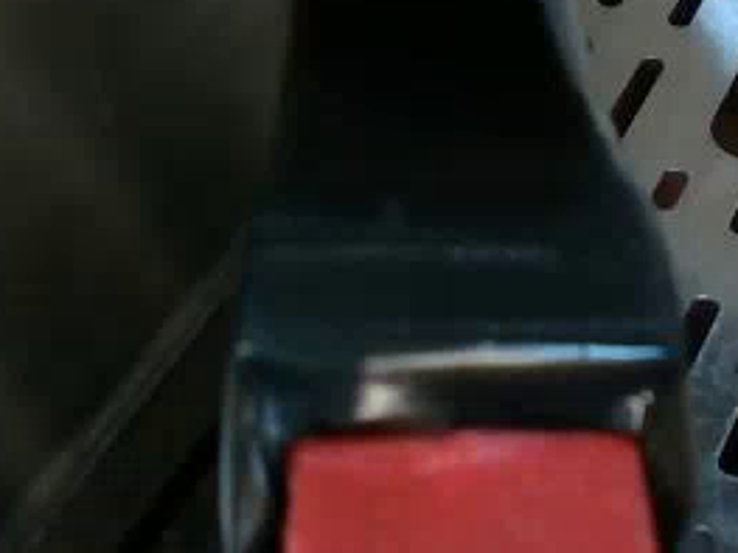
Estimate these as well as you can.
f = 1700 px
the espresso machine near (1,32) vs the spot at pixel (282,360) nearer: The spot at pixel (282,360)
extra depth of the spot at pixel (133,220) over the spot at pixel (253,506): 18 centimetres
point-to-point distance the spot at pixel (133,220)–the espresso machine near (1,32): 6 centimetres
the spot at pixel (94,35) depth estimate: 25 centimetres
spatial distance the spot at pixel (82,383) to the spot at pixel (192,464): 2 centimetres
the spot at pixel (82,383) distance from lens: 28 centimetres
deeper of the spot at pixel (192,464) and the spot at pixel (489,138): The spot at pixel (192,464)
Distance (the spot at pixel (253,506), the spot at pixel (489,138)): 3 centimetres
